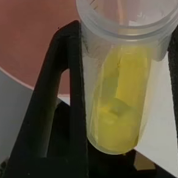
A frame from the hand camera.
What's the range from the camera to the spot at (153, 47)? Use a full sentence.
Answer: In camera coordinates, the spot at (153, 47) has a depth of 116 mm.
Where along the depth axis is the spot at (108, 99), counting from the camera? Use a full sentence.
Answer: Seen from the camera, the spot at (108, 99) lies at a depth of 139 mm.
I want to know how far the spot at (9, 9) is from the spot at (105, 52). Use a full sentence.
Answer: The distance of the spot at (9, 9) from the spot at (105, 52) is about 200 mm.
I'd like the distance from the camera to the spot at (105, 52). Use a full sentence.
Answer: Seen from the camera, the spot at (105, 52) lies at a depth of 119 mm.
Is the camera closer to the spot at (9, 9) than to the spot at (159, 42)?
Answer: No.
